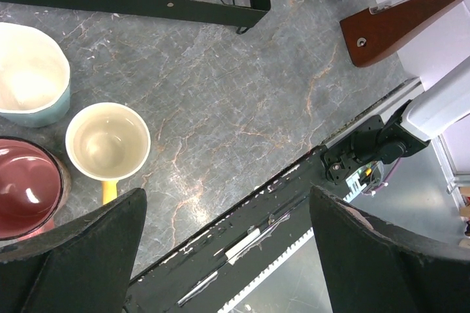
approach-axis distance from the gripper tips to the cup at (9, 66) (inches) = 7.5
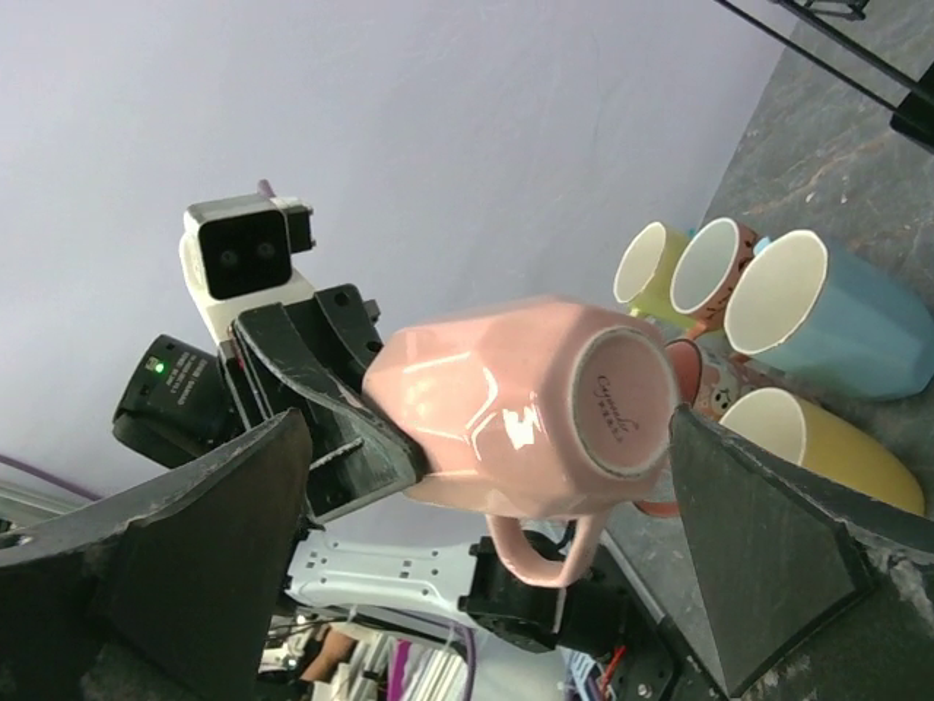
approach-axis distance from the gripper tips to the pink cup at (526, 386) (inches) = 1.1
